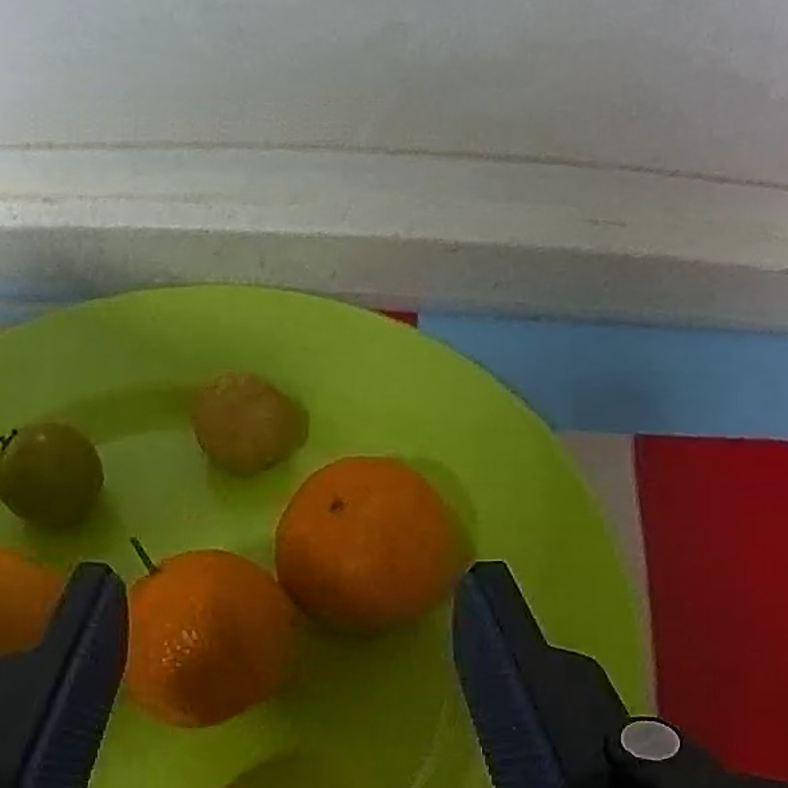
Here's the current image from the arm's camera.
If the gripper were lined up over the dark green fruit @ <50, 472> but meant to reach the brownish fruit @ <245, 421>, which way should it shift in the image, left or right?
A: right
B: left
A
In this frame rotated by 180 degrees, is the brownish fruit @ <245, 421> to the left or right of the dark green fruit @ <50, 472>?
A: left
B: right
A
